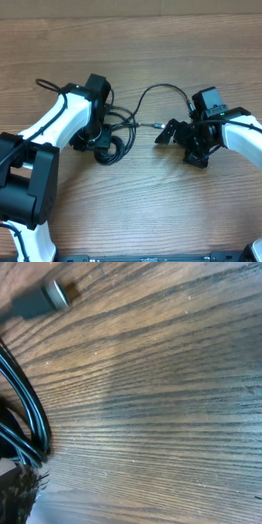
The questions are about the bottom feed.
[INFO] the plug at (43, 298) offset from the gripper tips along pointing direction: 3.6 cm
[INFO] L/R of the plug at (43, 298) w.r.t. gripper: Left
